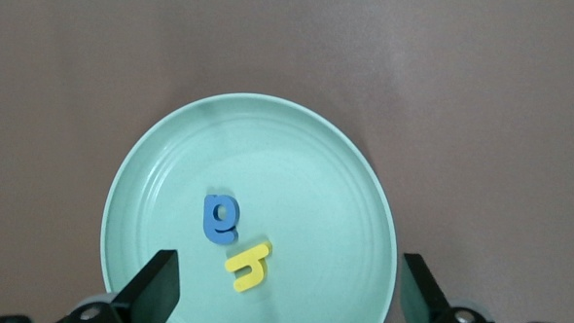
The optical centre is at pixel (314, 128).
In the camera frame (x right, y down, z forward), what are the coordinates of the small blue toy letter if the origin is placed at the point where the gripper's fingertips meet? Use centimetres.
(-5.6, 0.9, 9.7)
